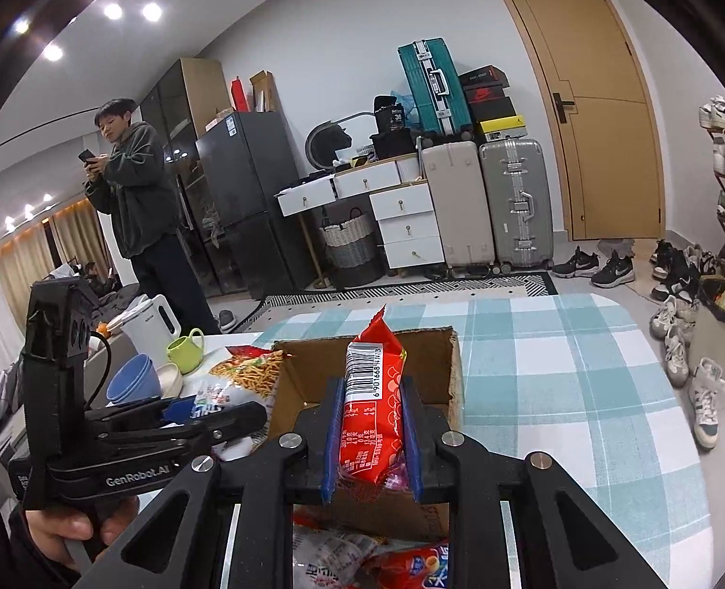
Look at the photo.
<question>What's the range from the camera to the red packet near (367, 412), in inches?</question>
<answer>3.7</answer>
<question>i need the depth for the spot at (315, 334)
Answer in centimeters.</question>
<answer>60.0</answer>
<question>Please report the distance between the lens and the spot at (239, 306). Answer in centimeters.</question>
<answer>274.4</answer>
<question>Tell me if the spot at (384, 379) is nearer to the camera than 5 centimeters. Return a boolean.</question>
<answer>False</answer>
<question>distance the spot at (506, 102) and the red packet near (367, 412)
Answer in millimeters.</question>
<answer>2116</answer>
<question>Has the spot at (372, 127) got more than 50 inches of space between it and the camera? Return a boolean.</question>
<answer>True</answer>
